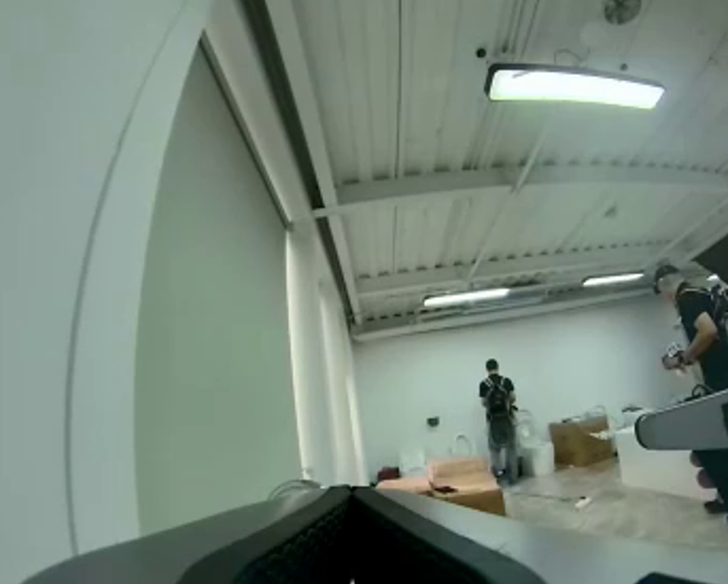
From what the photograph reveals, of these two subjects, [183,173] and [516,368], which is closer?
[183,173]

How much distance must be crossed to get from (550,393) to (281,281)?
4.431 meters

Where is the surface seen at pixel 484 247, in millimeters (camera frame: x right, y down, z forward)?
(1374, -521, 3542)

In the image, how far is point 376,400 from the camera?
15.070 feet

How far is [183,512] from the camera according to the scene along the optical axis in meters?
0.560

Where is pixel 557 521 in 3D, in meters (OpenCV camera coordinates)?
(1.745, 1.985, 2.177)

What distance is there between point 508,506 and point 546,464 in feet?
4.020

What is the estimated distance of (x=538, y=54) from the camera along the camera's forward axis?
1.600 meters

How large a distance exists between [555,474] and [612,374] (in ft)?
6.518

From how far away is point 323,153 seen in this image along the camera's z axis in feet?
6.520

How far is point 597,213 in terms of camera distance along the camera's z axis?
10.539 feet

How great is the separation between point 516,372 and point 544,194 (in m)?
2.776

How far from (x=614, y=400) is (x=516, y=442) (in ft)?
6.793

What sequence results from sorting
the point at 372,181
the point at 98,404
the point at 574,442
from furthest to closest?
the point at 574,442 → the point at 372,181 → the point at 98,404

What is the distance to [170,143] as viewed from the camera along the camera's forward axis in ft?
2.772

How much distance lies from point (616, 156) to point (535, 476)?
3.959m

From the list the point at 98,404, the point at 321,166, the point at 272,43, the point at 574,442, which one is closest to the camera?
the point at 98,404

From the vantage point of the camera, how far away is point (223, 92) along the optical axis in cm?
132.3

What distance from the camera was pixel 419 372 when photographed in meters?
4.652

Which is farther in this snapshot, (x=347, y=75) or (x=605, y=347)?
(x=605, y=347)

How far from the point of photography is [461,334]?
4741mm

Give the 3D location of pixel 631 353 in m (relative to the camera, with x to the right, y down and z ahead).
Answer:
(4.479, 0.925, 4.419)

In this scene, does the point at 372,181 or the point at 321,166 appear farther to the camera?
the point at 372,181
